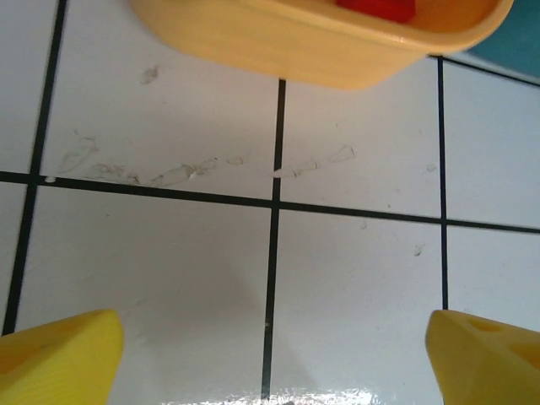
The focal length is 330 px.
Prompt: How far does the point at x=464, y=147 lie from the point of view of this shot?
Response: Around 197 millimetres.

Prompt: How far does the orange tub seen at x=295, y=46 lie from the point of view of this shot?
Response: Around 124 millimetres.

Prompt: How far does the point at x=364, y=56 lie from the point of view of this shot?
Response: Around 126 millimetres.

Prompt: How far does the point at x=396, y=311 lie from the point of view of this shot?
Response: Around 170 millimetres.

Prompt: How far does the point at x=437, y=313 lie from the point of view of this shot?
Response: Around 90 millimetres.

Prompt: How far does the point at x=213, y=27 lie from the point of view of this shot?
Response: Around 118 millimetres.

